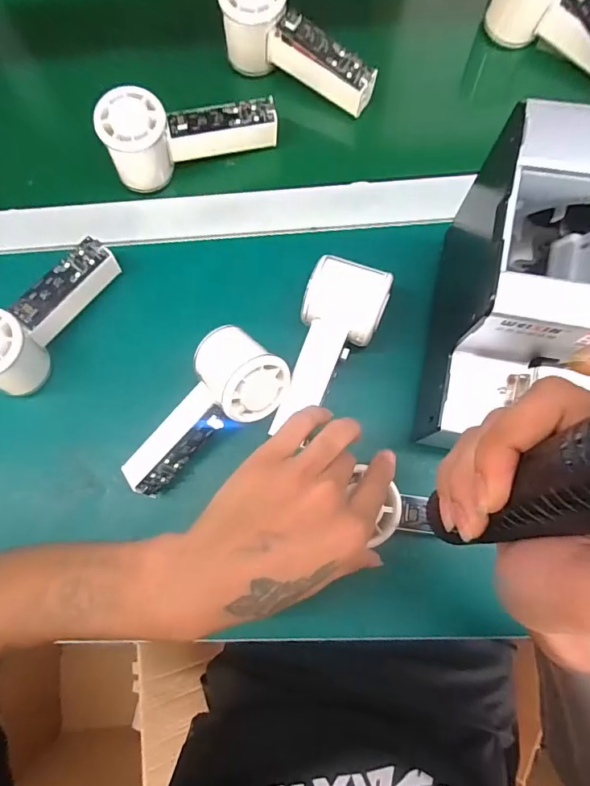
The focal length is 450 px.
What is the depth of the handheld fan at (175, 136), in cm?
39.5
